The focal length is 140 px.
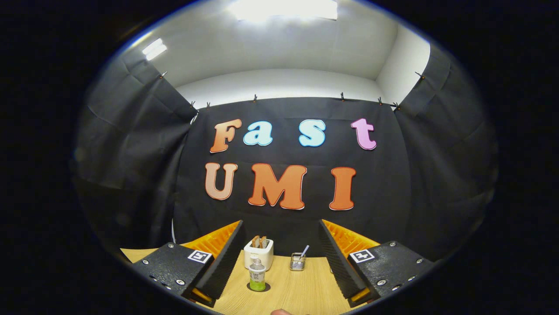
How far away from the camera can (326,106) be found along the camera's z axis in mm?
1029

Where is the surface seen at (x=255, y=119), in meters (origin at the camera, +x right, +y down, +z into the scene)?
(-0.230, -0.408, 1.112)

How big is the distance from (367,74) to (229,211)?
10.230 feet

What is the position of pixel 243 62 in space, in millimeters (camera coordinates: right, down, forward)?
(-733, -2088, 1909)

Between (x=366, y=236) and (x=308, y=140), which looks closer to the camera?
(x=366, y=236)

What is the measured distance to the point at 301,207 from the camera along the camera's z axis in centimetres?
76.0

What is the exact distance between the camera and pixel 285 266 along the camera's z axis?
53.4cm

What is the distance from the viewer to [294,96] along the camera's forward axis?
3.934 ft

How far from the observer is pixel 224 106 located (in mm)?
1330

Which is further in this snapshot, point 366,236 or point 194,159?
point 194,159

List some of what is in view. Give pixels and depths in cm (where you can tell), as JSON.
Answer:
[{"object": "dark round coaster", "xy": [267, 287]}, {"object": "small wire holder", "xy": [298, 261]}, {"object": "white toaster", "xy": [258, 254], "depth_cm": 49.7}, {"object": "pale wood-grain counter", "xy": [301, 293]}]

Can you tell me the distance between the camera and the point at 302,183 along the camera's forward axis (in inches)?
31.74

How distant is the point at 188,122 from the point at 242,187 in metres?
1.132

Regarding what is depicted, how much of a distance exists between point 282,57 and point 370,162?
2.360 m

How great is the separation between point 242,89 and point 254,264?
2.416 meters

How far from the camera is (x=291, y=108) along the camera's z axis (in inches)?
42.79

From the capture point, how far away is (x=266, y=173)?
34.13 inches

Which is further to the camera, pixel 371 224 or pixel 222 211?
pixel 222 211
